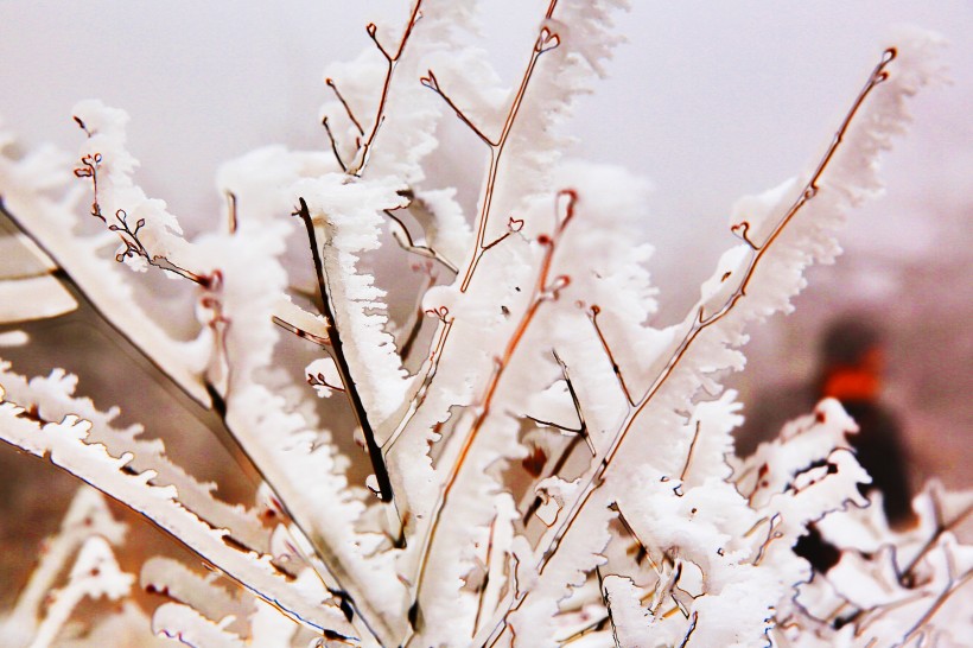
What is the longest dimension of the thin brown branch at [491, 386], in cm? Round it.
16
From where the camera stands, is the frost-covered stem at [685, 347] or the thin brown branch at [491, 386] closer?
thin brown branch
